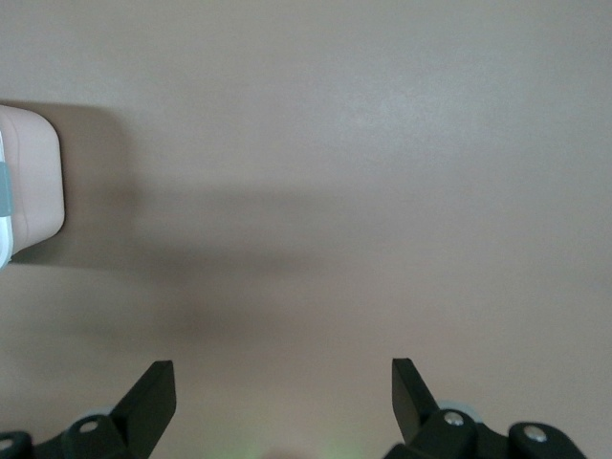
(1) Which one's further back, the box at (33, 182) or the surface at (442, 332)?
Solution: the surface at (442, 332)
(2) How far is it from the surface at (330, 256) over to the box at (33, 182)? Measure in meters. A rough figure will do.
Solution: around 0.42 m
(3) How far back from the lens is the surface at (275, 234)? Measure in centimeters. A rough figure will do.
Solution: around 57 cm
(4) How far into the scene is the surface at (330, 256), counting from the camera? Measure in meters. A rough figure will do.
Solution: around 0.57 m
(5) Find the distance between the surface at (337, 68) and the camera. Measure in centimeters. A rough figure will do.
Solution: around 51 cm
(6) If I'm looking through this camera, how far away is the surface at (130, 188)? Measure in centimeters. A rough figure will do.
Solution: around 57 cm
